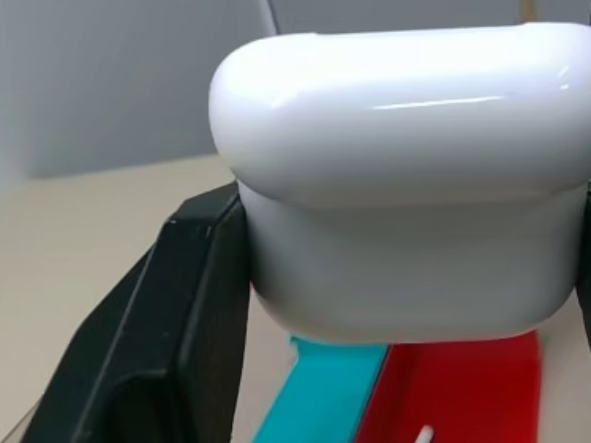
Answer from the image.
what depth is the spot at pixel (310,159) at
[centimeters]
The camera is 7.1 cm from the spot at pixel (310,159).

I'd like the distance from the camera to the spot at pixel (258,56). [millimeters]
Roughly 74 mm.

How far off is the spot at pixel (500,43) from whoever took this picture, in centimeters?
Somewhere near 6.9 cm.

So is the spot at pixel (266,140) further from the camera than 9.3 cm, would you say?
No

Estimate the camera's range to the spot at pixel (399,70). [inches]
2.7 in, roughly.

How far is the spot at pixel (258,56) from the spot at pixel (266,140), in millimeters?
Roughly 11 mm.

